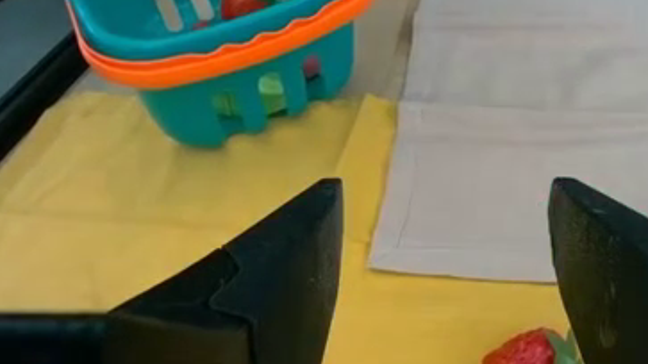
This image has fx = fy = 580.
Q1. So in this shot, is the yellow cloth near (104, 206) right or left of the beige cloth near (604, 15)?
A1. Left.

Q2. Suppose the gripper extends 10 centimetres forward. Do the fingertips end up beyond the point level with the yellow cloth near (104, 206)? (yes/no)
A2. No.

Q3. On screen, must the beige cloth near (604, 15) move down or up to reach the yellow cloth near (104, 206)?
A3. Down.

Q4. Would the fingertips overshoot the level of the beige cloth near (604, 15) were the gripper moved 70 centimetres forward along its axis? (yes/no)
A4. Yes.

